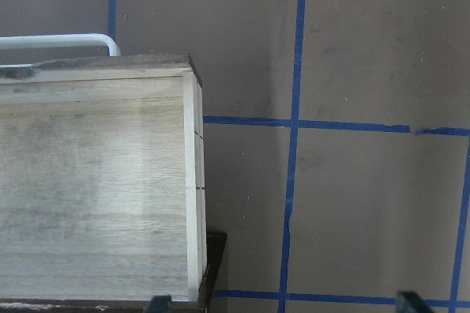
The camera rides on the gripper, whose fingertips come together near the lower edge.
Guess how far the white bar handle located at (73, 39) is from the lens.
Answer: 35.2 centimetres.
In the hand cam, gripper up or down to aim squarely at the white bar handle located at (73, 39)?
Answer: Up.
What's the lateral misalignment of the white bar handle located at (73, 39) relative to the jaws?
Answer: 18.8 centimetres to the left.
